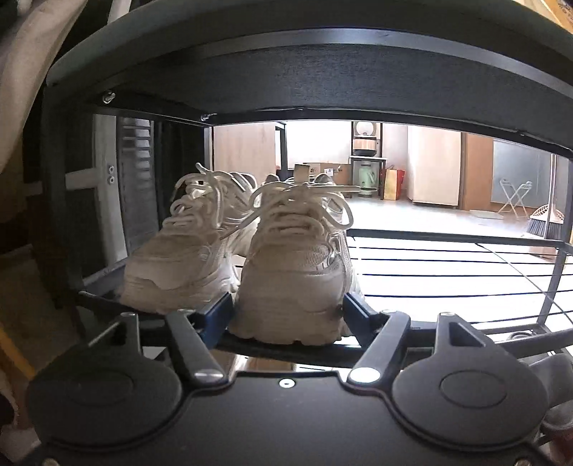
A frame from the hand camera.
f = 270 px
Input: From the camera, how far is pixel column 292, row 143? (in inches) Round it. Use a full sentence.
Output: Pixel column 292, row 143 sits 106 inches from the camera.
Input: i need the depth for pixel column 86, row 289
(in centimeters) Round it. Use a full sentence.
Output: Along the camera's viewing axis, pixel column 86, row 289 is 20 centimeters out.
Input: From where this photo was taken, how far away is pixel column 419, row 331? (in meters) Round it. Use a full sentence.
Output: The z-distance from the camera to pixel column 419, row 331 is 0.08 meters.
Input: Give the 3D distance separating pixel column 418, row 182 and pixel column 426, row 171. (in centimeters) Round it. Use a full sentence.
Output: The Euclidean distance from pixel column 418, row 182 to pixel column 426, row 171 measures 13 centimeters.
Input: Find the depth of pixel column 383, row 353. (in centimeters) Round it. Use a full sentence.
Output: From the lens, pixel column 383, row 353 is about 7 centimeters away.
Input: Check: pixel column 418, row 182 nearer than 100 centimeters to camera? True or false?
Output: false
